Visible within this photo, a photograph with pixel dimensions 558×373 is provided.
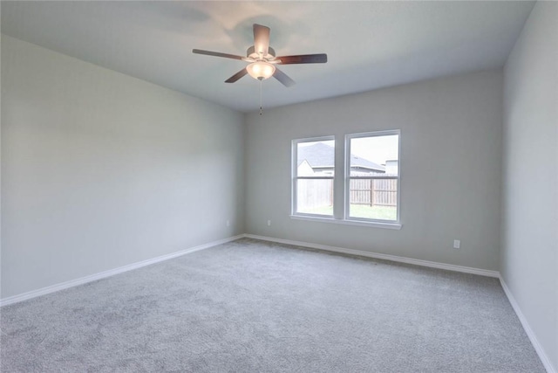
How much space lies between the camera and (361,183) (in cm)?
448

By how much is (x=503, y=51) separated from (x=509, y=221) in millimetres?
1917

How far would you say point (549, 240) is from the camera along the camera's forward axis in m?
1.79

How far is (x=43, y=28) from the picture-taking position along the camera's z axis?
2500 mm

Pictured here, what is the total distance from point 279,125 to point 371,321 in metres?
3.92

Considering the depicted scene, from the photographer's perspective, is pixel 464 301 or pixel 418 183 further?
pixel 418 183

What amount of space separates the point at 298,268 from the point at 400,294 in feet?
4.49

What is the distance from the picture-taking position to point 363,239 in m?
4.38

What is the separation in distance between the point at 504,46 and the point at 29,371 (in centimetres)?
509

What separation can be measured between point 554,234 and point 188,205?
4437mm

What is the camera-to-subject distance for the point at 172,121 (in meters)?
4.23

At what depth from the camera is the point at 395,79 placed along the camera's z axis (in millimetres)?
3775

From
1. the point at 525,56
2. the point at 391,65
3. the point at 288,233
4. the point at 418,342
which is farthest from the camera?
the point at 288,233

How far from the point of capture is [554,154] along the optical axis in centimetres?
174

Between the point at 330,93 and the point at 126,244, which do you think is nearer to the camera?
the point at 126,244

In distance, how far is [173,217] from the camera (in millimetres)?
4297

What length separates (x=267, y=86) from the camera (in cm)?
409

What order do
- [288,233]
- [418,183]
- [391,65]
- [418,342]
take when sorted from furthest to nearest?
[288,233] → [418,183] → [391,65] → [418,342]

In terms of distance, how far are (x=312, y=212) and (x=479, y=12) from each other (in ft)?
11.9

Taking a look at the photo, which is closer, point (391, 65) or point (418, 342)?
point (418, 342)

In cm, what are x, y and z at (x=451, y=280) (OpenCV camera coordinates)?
(218, 119, 325)

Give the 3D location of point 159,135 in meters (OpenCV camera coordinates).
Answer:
(-1.88, -0.80, 4.06)

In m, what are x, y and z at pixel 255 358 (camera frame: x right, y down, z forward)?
(-0.17, 1.24, 1.85)
